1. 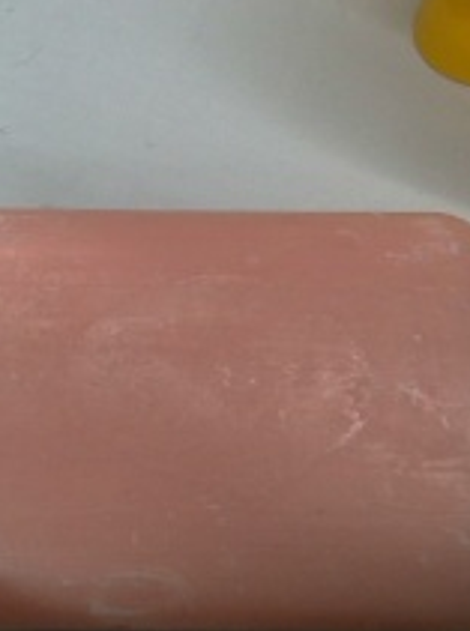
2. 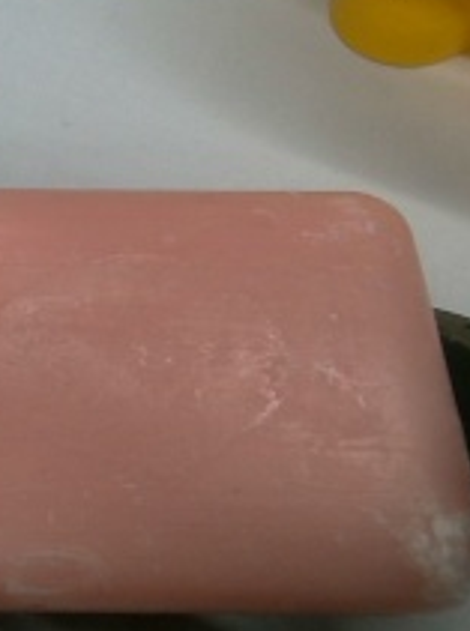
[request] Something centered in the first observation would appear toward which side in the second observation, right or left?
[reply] left
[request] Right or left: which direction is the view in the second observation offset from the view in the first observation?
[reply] right
